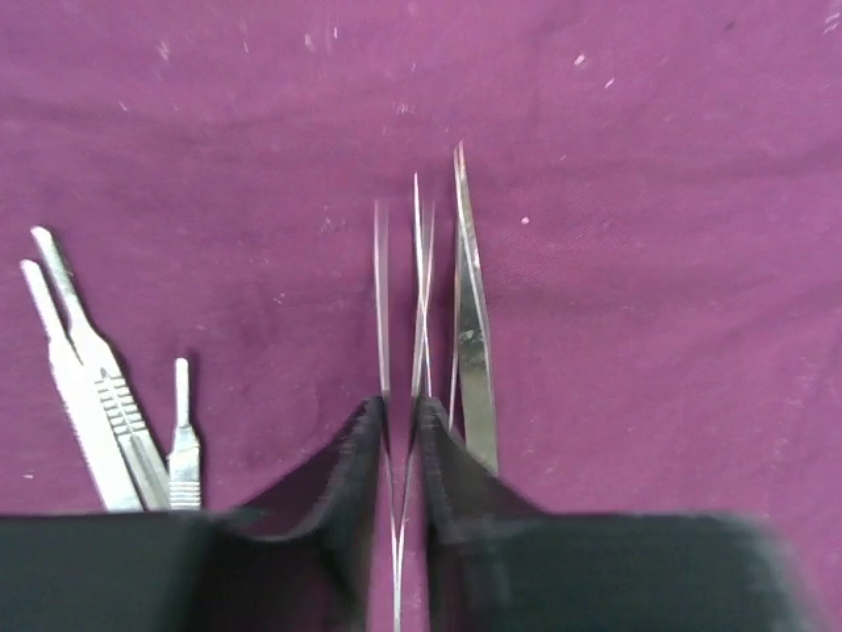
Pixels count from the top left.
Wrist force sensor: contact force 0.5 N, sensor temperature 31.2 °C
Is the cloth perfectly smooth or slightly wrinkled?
Slightly wrinkled
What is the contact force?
The contact force is 0.5 N.
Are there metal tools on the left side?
Yes, there are.
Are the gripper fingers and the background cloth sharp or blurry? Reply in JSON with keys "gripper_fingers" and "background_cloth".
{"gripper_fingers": "blurry", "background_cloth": "sharp"}
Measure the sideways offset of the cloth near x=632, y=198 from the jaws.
72 millimetres right
